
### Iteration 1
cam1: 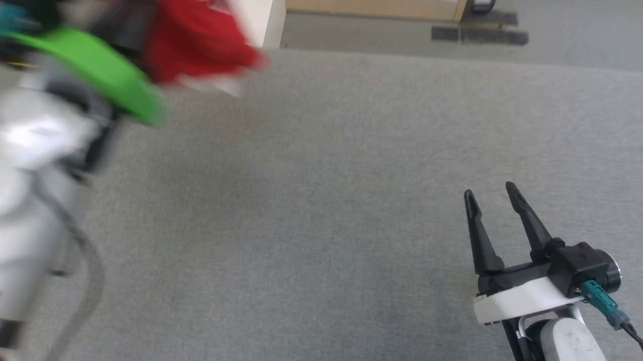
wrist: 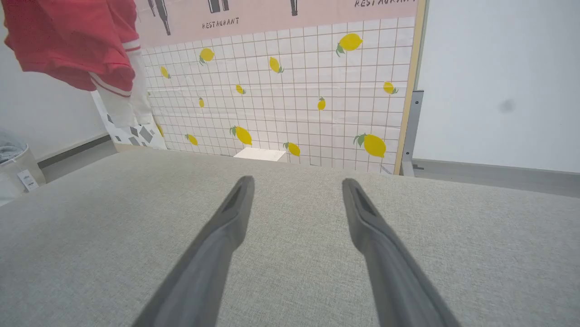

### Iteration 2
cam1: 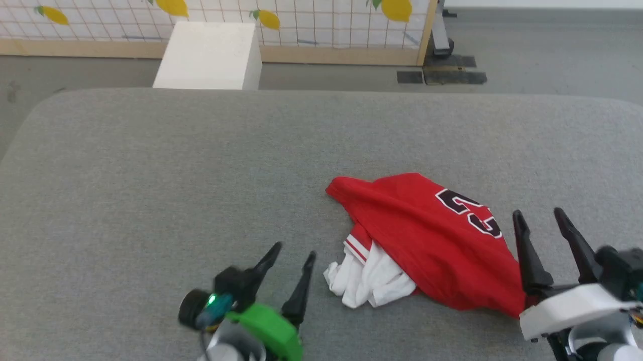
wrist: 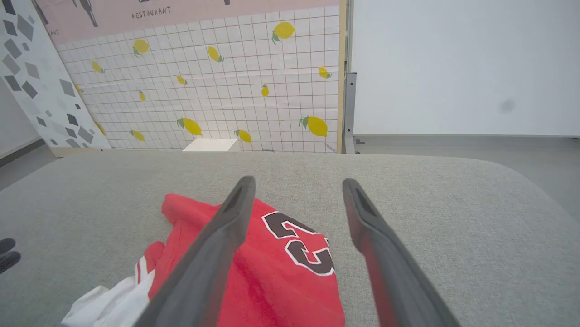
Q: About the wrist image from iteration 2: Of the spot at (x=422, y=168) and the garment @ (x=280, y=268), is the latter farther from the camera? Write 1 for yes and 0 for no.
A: 0
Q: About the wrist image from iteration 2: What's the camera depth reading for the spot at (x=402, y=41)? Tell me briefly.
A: Approximately 85.5 centimetres.
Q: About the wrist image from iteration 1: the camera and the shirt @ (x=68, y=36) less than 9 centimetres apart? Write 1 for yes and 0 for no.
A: 0
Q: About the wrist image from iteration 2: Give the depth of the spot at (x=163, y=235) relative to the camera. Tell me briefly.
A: The spot at (x=163, y=235) sits about 28.8 centimetres away.
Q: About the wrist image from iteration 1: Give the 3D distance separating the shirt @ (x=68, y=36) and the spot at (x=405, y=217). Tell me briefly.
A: About 42.1 centimetres, straight-line.
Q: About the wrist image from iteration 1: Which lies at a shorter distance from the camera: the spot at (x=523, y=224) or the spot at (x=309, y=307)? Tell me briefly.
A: The spot at (x=309, y=307) is closer to the camera.
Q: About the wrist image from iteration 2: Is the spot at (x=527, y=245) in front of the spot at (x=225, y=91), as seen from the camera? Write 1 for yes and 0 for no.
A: 1
